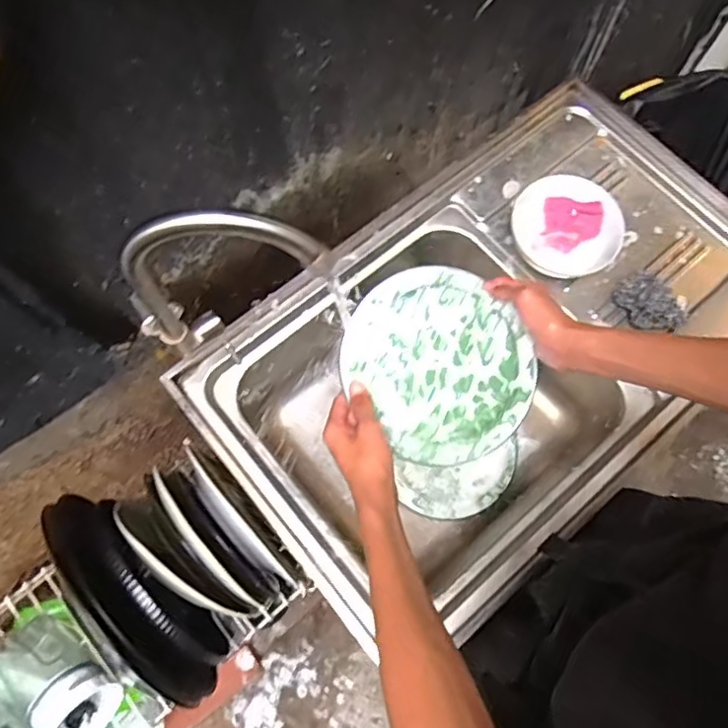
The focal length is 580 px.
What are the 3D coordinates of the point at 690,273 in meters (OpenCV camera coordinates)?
(0.452, -0.125, 0.807)

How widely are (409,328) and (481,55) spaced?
422 mm

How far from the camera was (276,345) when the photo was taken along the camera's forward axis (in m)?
0.77

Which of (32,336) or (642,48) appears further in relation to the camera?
(642,48)

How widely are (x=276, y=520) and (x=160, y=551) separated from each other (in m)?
0.13

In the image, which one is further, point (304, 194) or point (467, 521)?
point (467, 521)

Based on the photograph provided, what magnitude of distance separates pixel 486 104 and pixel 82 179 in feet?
2.01

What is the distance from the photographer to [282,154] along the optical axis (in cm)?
65.2

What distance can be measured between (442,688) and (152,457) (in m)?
0.83

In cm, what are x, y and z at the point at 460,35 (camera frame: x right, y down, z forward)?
(11.6, -39.7, 70.2)

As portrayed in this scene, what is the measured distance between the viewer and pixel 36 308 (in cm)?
58.3

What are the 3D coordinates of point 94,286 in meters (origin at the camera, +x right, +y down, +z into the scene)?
(-0.281, -0.081, 0.605)

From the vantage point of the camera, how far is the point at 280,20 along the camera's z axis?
513 millimetres

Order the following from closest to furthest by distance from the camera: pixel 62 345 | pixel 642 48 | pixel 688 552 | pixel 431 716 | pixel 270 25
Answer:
pixel 431 716
pixel 688 552
pixel 270 25
pixel 62 345
pixel 642 48

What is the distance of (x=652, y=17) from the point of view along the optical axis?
3.468 ft

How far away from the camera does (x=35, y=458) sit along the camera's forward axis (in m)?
0.81

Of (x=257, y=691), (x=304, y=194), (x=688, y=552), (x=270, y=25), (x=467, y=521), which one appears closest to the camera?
(x=688, y=552)

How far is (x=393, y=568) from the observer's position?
1.481ft

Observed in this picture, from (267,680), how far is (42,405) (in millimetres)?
855

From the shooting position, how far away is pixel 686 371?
48.9cm

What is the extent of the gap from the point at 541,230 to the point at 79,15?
605 mm

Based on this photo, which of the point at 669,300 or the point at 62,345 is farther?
the point at 669,300

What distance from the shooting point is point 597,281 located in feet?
2.66
